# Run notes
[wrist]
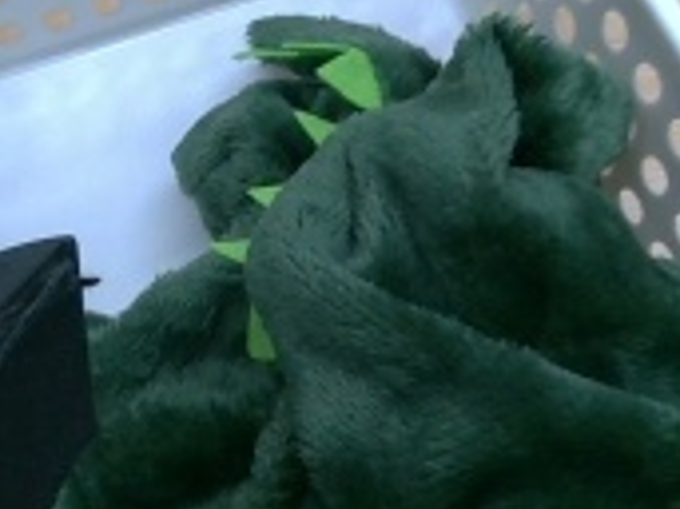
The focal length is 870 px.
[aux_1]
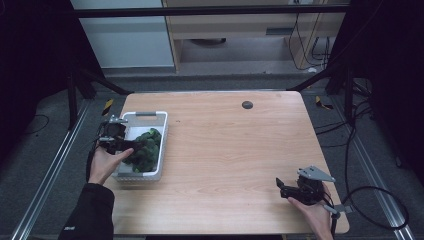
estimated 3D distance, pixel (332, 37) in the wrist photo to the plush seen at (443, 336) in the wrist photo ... 4 in.
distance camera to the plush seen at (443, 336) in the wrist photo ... 5 in.
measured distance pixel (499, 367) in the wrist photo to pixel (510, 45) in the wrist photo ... 3 in.
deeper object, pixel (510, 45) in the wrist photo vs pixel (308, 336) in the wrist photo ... Pixel (510, 45) in the wrist photo.
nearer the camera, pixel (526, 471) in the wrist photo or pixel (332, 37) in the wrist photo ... Pixel (526, 471) in the wrist photo.
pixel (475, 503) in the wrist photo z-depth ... 5 in.
